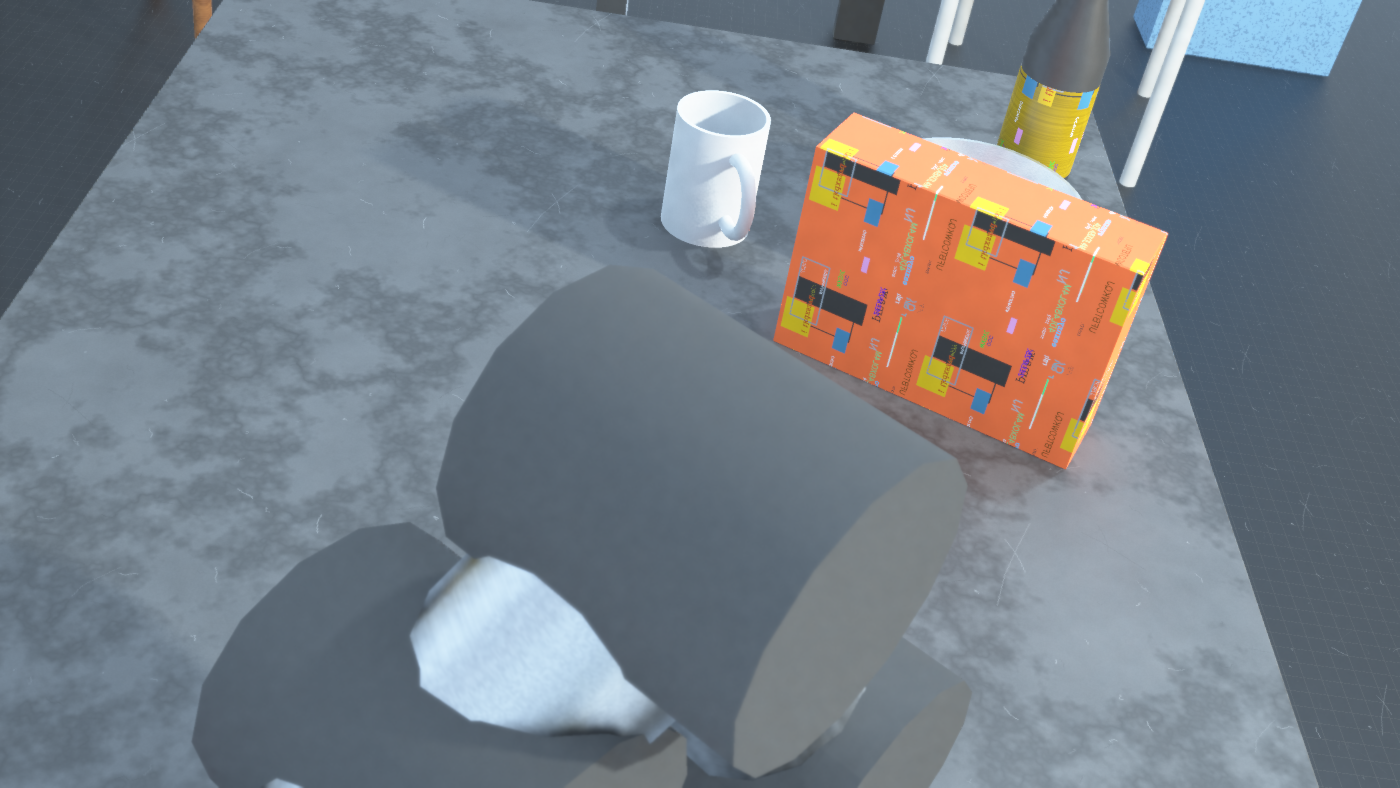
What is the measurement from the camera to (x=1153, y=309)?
3.616 feet

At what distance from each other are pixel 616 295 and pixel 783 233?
2.349 ft

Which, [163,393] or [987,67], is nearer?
[163,393]

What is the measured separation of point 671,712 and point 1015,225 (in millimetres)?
555

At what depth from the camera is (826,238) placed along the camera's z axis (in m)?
0.940

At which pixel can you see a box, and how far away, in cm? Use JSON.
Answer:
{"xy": [963, 286], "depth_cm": 91.0}

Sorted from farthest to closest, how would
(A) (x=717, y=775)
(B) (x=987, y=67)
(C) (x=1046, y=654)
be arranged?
1. (B) (x=987, y=67)
2. (C) (x=1046, y=654)
3. (A) (x=717, y=775)

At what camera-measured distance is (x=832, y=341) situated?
0.979m

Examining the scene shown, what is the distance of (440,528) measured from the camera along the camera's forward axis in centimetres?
82.4

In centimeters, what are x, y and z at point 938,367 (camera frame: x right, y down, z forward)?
(15.0, -1.7, 94.9)

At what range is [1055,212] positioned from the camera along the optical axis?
0.889 meters

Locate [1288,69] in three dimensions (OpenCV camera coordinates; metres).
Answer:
(1.213, -0.669, 3.102)

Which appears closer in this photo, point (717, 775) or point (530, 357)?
point (530, 357)

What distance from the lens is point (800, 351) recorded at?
0.996 metres

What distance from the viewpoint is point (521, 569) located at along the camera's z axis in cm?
39.7

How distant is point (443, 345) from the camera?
94.8 cm

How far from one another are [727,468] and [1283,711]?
22.12 inches

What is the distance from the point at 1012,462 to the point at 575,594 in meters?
0.603
